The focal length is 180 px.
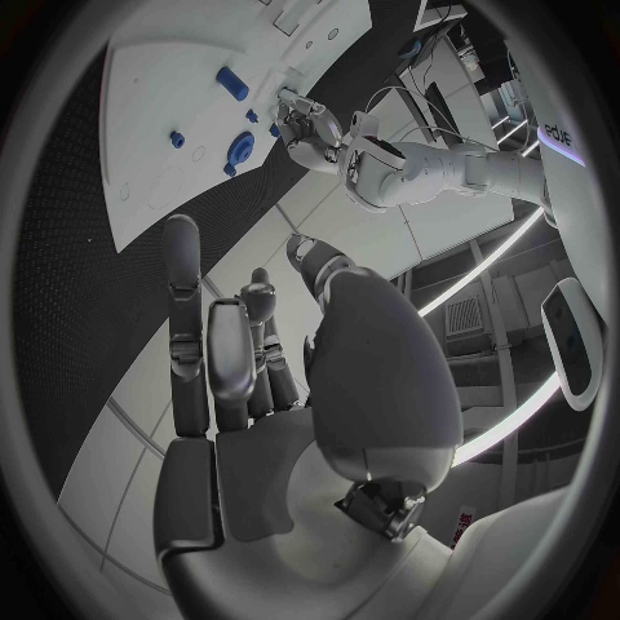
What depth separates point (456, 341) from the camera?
6.325 ft

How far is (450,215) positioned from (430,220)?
0.655ft

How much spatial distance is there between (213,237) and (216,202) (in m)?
0.205

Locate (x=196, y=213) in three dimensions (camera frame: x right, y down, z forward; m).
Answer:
(-0.246, -0.175, 0.333)

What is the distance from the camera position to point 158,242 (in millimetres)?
260

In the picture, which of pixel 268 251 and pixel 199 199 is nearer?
pixel 199 199

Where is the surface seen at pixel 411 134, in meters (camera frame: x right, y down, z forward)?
(0.804, -1.057, 0.921)

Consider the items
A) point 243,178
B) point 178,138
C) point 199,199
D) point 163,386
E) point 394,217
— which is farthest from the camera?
point 394,217

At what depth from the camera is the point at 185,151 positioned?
0.163 metres

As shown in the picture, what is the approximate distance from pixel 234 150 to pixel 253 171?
20.3 centimetres

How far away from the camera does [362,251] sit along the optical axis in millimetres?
1686

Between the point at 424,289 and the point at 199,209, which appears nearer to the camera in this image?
the point at 199,209

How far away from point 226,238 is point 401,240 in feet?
4.982

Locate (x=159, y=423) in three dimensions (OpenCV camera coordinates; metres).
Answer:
(-1.133, 0.710, 0.975)

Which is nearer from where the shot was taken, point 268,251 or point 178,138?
point 178,138

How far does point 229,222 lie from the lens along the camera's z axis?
60.3 cm

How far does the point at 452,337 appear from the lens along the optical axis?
190.6 cm

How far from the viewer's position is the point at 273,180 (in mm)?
656

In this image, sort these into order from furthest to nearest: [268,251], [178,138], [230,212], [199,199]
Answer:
[268,251] → [230,212] → [199,199] → [178,138]

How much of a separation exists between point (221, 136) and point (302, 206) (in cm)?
169.7

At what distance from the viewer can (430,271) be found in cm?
293.3

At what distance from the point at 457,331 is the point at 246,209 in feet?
8.766

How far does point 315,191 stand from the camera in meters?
1.653
